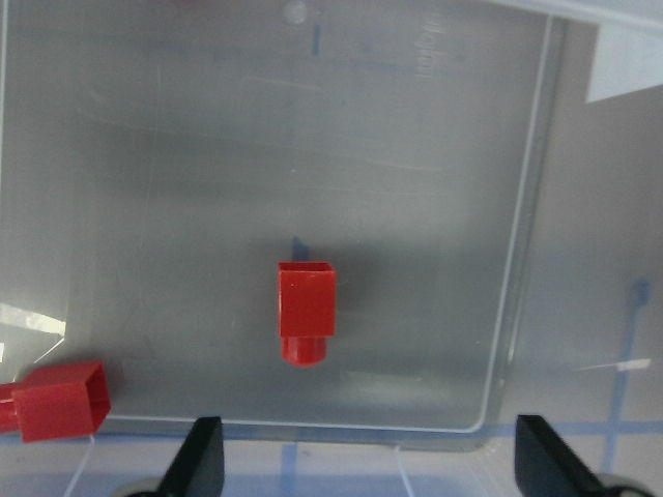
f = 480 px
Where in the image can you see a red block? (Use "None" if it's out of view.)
[308, 326]

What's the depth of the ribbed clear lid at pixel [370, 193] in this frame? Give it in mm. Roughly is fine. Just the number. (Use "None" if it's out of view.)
None

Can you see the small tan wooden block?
no

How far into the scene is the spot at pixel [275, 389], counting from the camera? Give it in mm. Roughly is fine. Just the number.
304

